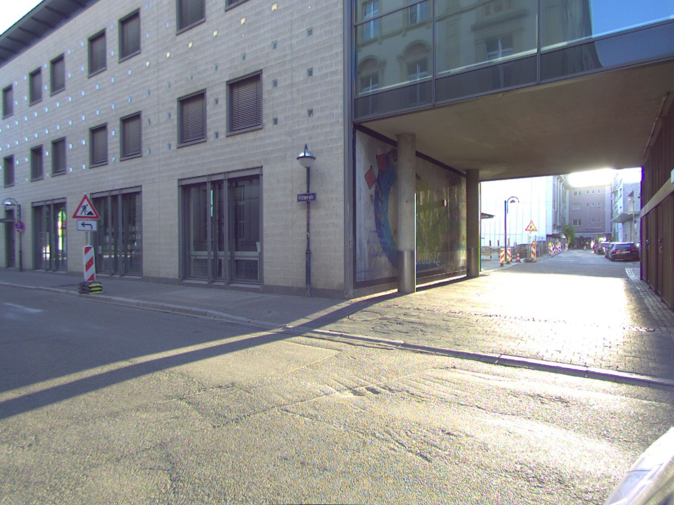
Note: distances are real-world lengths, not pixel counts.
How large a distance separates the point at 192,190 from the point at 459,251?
10.9m

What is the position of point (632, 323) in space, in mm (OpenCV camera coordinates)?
(4840, 1117, 7082)

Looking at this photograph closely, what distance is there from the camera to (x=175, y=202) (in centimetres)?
1375

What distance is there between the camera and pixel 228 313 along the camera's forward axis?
28.9 ft

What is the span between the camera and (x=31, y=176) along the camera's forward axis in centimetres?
2018

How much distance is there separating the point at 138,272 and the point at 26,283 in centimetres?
429

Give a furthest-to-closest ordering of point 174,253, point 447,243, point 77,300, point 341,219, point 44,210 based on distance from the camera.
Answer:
point 44,210 > point 447,243 > point 174,253 > point 77,300 > point 341,219

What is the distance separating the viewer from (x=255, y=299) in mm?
10217

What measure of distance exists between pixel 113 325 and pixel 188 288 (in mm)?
4938

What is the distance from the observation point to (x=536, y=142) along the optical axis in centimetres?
1310

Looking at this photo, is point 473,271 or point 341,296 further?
point 473,271

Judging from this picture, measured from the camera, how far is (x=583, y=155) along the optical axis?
1506cm

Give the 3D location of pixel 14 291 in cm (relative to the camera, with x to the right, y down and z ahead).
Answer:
(-1052, 121, 1322)

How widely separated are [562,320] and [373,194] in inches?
211

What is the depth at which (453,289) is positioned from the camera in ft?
39.1

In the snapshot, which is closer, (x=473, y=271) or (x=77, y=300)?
(x=77, y=300)

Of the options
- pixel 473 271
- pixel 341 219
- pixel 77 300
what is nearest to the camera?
pixel 341 219

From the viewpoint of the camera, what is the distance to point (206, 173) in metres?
12.9

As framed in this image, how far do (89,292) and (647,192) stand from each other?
65.7ft

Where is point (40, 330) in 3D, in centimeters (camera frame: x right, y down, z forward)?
(-507, 128, 695)

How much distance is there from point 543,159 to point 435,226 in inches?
192

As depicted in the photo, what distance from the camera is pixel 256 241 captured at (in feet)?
41.7

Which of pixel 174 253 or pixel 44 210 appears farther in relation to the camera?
pixel 44 210
